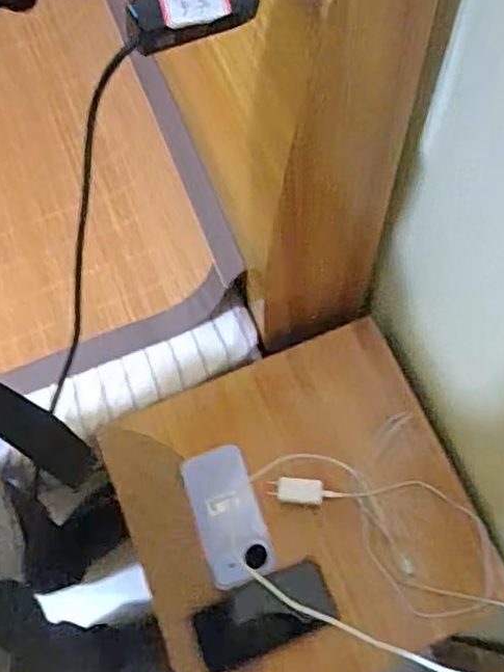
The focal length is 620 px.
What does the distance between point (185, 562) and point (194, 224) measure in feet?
1.516

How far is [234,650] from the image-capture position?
69.9 centimetres

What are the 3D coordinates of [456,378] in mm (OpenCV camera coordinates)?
(244, 51, 721)

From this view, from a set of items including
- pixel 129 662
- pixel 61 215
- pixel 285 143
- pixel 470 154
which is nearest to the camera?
pixel 470 154

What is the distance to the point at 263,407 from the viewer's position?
0.828 meters

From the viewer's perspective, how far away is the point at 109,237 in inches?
37.46

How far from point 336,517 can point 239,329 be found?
11.34 inches

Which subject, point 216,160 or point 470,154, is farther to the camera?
point 216,160

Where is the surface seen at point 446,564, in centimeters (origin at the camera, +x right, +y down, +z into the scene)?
(23.4, 27.4, 72.7)

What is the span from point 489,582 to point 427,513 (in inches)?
4.06

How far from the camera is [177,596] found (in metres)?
0.736

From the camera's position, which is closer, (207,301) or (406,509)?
(406,509)

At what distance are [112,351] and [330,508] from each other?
0.370m

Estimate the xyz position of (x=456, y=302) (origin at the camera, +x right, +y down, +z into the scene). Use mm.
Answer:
(229, -37, 675)

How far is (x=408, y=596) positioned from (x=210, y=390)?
0.355 metres

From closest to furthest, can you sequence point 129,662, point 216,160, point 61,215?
point 216,160 → point 61,215 → point 129,662

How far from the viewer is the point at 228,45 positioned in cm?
55.7

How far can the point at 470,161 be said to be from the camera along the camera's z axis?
1.790 feet

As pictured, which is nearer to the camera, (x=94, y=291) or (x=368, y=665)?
(x=368, y=665)

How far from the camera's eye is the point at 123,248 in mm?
943

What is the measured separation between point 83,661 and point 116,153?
2.528 feet

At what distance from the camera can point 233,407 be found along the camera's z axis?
0.832 meters

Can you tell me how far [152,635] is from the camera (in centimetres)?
116.9
